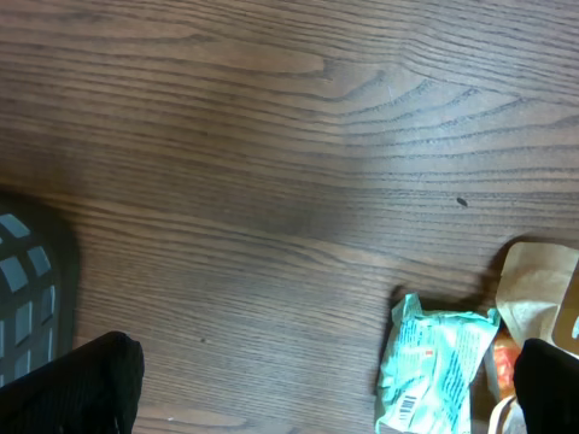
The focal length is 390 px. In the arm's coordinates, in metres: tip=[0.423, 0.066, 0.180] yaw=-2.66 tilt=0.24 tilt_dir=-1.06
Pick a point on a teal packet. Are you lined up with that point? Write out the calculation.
Teal packet: at (439, 341)
Where the gripper would land: (325, 210)
Error right in the picture ≈ 0.079 m
Error up in the picture ≈ -0.084 m
Picture right, in the arm's axes = (cos(yaw), sin(yaw)) = (cos(-2.66), sin(-2.66)) = (-0.886, -0.463)
Picture up, in the arm's axes = (-sin(yaw), cos(yaw)) = (0.463, -0.886)
Move = error right × picture right + error up × picture up = 0.079 × (-0.886, -0.463) + (-0.084) × (0.463, -0.886) = (-0.109, 0.038) m
New position = tip + move = (0.423, 0.066) + (-0.109, 0.038) = (0.314, 0.104) m
Distance to move = √((-0.109)² + 0.038²) = 0.115 m
Lined up (within 0.02 m)? 0.115 ≥ 0.02, so no
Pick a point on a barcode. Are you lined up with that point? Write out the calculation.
Barcode: at (408, 405)
Where the gripper would land: (325, 210)
Error right in the picture ≈ 0.063 m
Error up in the picture ≈ -0.141 m
Picture right, in the arm's axes = (cos(yaw), sin(yaw)) = (cos(-2.66), sin(-2.66)) = (-0.886, -0.463)
Picture up, in the arm's axes = (-sin(yaw), cos(yaw)) = (0.463, -0.886)
Move = error right × picture right + error up × picture up = 0.063 × (-0.886, -0.463) + (-0.141) × (0.463, -0.886) = (-0.121, 0.096) m
New position = tip + move = (0.423, 0.066) + (-0.121, 0.096) = (0.302, 0.162) m
Distance to move = √((-0.121)² + 0.096²) = 0.154 m
Lined up (within 0.02 m)? 0.154 ≥ 0.02, so no
